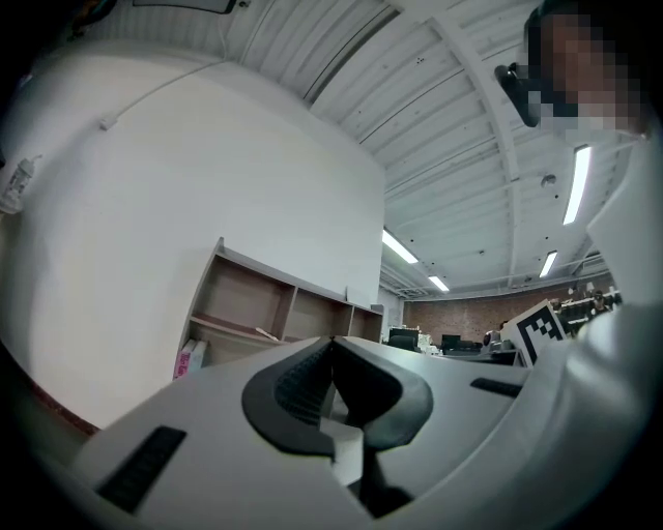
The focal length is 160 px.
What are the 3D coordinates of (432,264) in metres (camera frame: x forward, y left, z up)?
(3.327, -2.443, -0.081)

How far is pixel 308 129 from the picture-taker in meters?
0.967

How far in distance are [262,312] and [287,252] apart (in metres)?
0.288

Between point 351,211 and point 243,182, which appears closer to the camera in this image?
point 243,182

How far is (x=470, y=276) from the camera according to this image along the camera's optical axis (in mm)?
3338

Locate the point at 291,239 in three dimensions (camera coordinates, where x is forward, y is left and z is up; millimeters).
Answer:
(735, 184, 104)

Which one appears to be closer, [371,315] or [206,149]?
[206,149]

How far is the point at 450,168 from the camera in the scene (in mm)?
1342

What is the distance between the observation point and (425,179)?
5.203ft

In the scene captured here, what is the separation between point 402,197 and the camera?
6.335 feet

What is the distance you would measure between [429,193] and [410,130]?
0.864m

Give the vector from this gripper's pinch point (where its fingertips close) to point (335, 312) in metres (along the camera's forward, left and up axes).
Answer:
(0.685, -0.020, -0.215)

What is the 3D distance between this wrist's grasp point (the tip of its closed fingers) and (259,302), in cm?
57.0

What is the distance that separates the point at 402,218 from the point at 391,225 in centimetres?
23.8

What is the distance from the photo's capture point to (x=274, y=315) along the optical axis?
611 mm

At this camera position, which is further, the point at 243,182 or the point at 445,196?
the point at 445,196

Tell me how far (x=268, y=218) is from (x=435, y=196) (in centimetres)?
209.9

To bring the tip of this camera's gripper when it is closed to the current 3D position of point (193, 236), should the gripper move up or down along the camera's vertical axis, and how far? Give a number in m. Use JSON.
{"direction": "up", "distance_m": 0.146}

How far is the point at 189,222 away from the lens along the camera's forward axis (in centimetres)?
46.9

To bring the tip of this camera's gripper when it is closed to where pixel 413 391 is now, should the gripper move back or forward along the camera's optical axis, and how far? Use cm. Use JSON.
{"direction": "back", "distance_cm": 6.8}

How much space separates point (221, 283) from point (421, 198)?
91.00 inches

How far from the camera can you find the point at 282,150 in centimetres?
79.1

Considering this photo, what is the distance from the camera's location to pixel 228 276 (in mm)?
532

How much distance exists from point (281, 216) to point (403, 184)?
1.731 meters

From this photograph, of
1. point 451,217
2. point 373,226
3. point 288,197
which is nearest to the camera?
point 288,197

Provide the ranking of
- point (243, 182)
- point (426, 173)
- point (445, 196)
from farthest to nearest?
point (445, 196)
point (426, 173)
point (243, 182)

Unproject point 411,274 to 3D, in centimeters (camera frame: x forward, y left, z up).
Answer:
(406.7, -229.3, -38.6)
